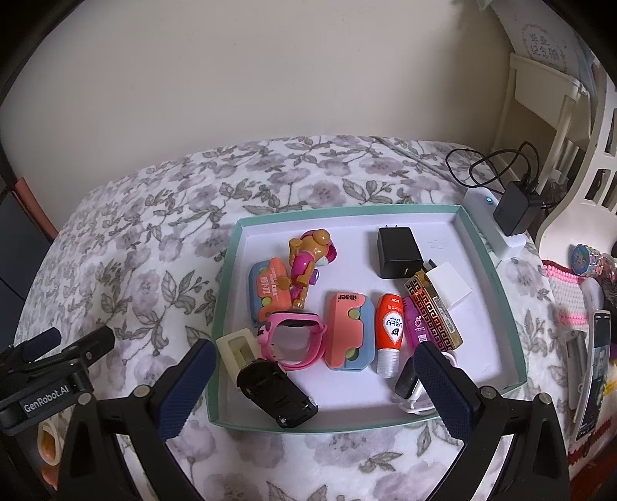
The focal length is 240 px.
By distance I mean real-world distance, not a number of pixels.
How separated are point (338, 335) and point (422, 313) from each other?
82mm

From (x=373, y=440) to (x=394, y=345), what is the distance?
8.6cm

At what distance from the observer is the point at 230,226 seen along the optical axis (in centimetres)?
31.3

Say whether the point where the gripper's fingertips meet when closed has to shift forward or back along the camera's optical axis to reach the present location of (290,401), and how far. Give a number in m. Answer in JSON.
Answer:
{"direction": "forward", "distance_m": 0.028}

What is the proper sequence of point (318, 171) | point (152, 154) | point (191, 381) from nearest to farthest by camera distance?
1. point (191, 381)
2. point (318, 171)
3. point (152, 154)

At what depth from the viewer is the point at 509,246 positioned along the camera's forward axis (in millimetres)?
220

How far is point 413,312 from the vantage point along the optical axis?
207 millimetres

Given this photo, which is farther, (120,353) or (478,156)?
(478,156)

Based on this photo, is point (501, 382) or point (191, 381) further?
point (501, 382)

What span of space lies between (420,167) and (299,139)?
0.251 m

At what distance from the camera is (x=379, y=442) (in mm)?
157

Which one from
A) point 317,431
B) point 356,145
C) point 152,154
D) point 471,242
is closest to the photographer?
point 317,431

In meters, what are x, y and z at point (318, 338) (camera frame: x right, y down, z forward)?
(0.005, 0.058, 0.202)

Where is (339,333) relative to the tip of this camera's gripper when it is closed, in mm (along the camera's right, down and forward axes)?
(22, 16, 65)

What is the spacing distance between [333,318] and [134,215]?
0.458 m

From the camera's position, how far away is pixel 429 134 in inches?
16.53

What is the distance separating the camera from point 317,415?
0.579 feet

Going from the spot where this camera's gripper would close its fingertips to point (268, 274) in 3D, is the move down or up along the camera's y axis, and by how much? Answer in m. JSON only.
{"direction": "up", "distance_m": 0.034}

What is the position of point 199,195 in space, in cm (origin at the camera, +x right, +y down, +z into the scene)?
(-20.1, -13.6, 37.1)

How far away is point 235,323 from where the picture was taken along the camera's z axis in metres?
0.231

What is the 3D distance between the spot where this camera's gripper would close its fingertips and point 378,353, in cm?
8.6

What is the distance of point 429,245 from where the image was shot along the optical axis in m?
0.260

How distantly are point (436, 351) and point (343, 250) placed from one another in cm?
19.0

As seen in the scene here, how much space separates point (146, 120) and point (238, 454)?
72.0 cm

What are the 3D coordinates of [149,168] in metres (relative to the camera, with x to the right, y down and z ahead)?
(-0.463, -0.293, 0.506)

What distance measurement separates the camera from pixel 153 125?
1.398ft
